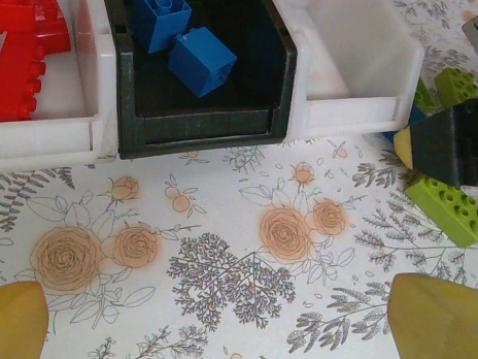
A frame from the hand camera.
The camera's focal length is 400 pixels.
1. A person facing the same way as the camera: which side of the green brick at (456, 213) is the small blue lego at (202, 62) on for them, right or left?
Left.
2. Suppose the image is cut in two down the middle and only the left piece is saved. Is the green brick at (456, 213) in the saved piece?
No.
